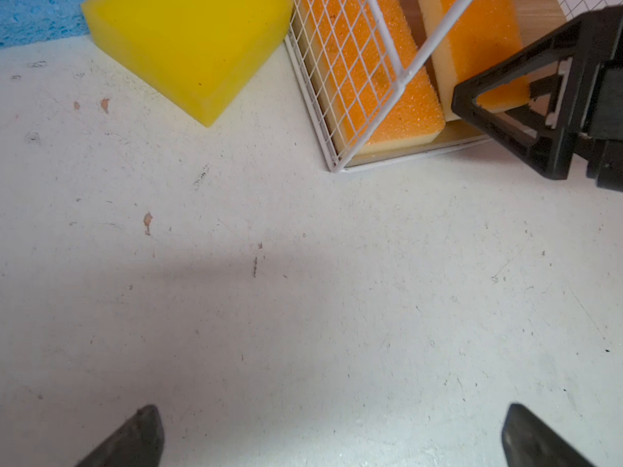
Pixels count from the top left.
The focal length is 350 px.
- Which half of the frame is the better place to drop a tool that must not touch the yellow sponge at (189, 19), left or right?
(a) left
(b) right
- b
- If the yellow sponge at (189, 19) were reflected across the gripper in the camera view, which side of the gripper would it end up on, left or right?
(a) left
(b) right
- b
